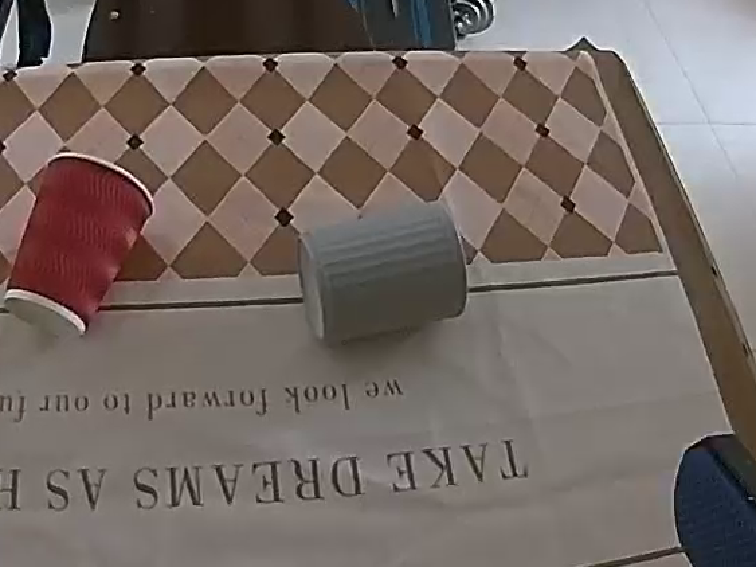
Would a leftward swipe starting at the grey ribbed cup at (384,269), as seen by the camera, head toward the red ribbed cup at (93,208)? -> Yes.
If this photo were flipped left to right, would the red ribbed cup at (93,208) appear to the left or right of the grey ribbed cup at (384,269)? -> Right.
